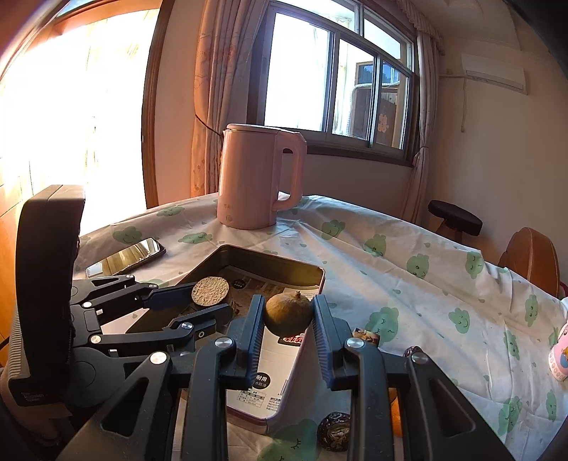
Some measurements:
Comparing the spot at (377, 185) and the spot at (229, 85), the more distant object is the spot at (377, 185).
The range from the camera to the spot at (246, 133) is 36.9 cm.
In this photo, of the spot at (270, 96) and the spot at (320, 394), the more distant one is the spot at (270, 96).
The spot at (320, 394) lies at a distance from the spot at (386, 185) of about 203.3 cm.
